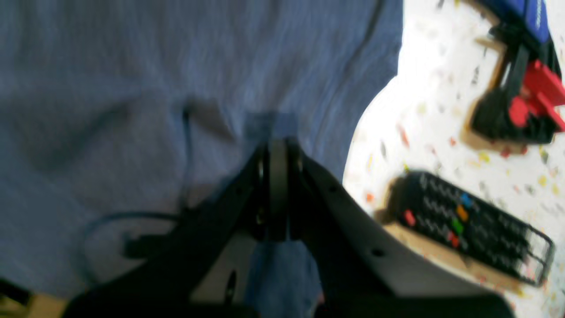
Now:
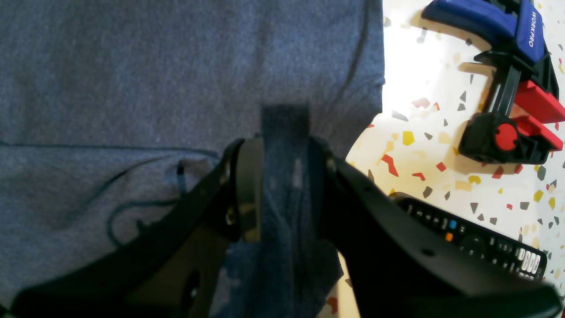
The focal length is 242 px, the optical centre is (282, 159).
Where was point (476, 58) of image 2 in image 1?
[489, 33]
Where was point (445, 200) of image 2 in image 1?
[455, 176]
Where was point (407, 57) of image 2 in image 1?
[425, 25]
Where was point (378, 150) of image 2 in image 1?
[391, 118]
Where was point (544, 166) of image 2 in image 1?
[547, 151]
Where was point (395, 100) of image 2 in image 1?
[412, 67]
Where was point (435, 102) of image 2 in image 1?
[450, 74]
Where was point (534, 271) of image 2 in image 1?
[540, 255]
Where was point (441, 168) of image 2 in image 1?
[451, 143]
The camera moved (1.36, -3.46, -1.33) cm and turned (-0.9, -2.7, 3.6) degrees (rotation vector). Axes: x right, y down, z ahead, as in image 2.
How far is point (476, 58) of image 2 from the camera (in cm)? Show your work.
Match in image 1: (489, 33)
Lens distortion: small
Corrected for the turn = (489, 33) rotated by (0.9, 2.7, -3.6) degrees = (503, 9)
Shift in y = 9 - 58 = -49 px
Pixels from centre = 9 - 159 = -150 px
Depth = (focal length · move down - pixels from centre · move ahead) / shift = (242 · (-3.46) - (-150) · (-1.33)) / (-49) = (-837.32 - 199.5) / (-49) = -1036.82 / (-49) = 21.2 cm
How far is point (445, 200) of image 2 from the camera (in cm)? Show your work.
Match in image 1: (455, 176)
Lens distortion: small
Corrected for the turn = (455, 176) rotated by (0.9, 2.7, -3.6) degrees = (473, 161)
Shift in y = 161 - 200 = -39 px
Pixels from centre = 161 - 159 = 2 px
Depth = (focal length · move down - pixels from centre · move ahead) / shift = (242 · (-3.46) - 2 · (-1.33)) / (-39) = (-837.32 - (-2.66)) / (-39) = -834.66 / (-39) = 21.4 cm
